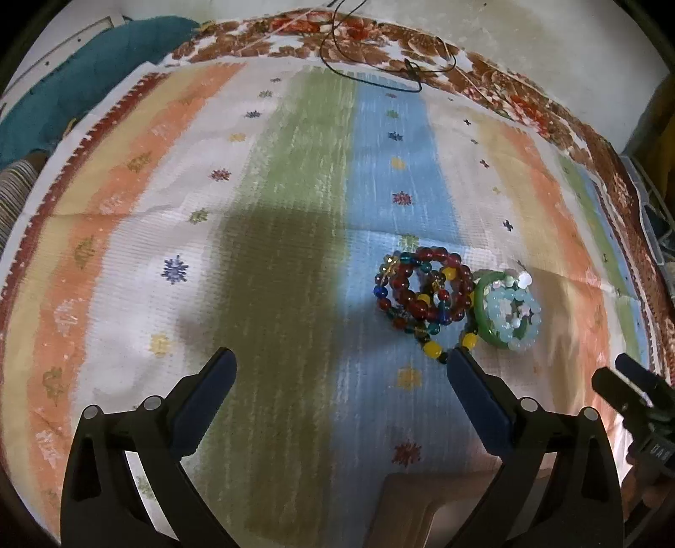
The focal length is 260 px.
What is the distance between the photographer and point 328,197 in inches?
9.34

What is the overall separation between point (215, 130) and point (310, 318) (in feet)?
0.863

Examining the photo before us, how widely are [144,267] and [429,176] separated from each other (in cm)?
30.9

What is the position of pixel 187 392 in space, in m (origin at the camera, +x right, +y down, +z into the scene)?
(-0.052, 0.038, 0.070)

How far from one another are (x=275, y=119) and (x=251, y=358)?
28.3 centimetres

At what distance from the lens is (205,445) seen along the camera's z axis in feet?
0.419

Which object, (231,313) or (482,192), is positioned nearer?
(231,313)

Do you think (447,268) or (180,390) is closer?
(180,390)

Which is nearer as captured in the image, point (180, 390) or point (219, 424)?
point (180, 390)

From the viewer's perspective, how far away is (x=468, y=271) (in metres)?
0.215

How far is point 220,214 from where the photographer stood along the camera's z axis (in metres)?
0.208

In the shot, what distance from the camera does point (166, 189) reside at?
8.28 inches

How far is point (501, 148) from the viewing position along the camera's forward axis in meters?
0.358

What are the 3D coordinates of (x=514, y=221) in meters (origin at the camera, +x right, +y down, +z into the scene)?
(0.221, -0.073, 0.273)

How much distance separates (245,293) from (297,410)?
3.62 inches

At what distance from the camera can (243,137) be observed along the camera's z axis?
25.6 cm

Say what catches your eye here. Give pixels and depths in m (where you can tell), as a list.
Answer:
- thin black cord (413,69)
- green bangle (485,321)
- striped cloth (295,177): 0.241 m

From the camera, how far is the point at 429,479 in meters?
0.143
